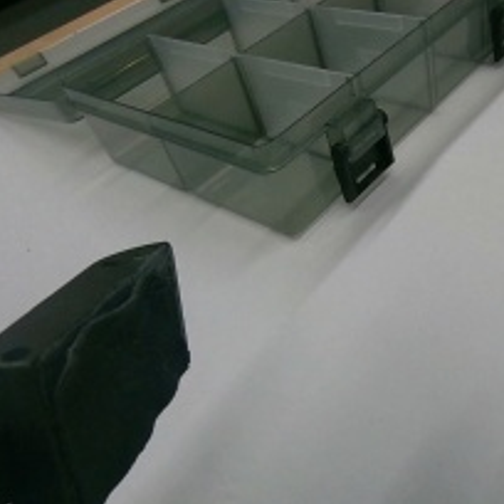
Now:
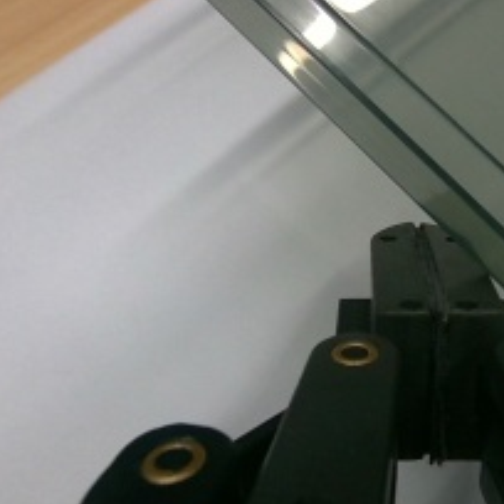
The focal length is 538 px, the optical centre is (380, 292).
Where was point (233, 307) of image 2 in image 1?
out of view
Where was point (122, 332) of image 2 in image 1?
out of view
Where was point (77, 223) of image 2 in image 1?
out of view
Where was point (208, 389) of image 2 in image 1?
out of view
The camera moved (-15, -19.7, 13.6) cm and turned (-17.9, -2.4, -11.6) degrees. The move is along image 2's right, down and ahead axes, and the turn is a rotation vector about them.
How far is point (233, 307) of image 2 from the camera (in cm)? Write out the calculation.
In image 1: out of view, so can't triangulate
Depth by eye ≈ 11.6 cm
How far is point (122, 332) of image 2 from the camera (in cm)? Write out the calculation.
In image 1: out of view, so can't triangulate
Depth by eye ≈ 11.6 cm
